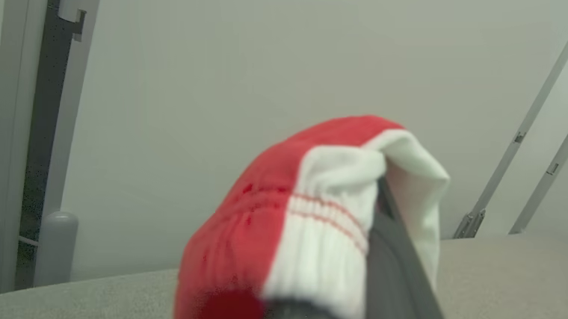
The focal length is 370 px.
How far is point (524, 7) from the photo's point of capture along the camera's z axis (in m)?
0.681

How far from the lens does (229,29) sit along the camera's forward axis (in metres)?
0.481

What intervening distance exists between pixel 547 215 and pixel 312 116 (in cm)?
78.6

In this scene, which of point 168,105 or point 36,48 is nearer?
point 36,48

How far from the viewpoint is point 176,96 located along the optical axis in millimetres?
504

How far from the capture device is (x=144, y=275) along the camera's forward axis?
34.6 cm

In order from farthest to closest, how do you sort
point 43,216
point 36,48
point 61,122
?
point 43,216 → point 61,122 → point 36,48

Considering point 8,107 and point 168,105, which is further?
point 168,105

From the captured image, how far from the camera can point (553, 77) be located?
862 millimetres

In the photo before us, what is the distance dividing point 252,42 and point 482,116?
2.010 ft

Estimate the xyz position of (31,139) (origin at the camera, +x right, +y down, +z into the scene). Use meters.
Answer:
(-0.282, -0.024, 0.465)

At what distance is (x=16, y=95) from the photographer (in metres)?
0.432

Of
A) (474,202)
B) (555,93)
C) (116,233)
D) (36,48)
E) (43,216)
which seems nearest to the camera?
(36,48)

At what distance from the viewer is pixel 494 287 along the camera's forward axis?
1.326ft

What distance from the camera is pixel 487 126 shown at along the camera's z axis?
0.851 meters

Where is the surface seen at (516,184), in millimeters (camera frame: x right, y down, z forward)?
(691, 77, 986)

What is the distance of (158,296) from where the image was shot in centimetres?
31.3

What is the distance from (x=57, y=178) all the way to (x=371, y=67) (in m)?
0.467

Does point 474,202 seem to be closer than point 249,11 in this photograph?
No

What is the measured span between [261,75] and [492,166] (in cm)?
77.0

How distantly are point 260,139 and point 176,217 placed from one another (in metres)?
0.175

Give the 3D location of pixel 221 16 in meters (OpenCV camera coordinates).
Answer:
(-0.077, -0.178, 0.469)

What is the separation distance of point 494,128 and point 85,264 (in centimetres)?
90.2
